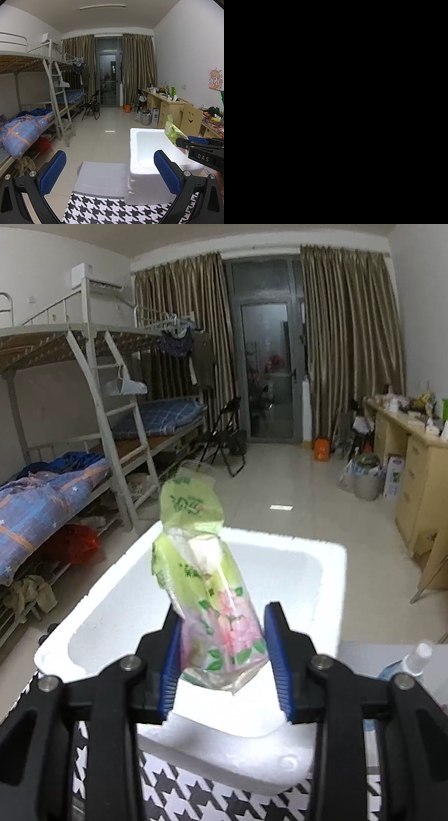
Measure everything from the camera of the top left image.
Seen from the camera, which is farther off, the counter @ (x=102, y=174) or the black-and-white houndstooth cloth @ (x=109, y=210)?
The counter
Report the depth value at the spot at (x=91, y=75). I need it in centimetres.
343.7 centimetres
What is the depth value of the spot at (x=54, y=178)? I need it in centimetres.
7.3 centimetres
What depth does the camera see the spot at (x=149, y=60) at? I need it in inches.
127.1 inches
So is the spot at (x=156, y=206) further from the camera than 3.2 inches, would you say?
Yes
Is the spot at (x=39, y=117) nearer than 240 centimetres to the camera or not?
Yes
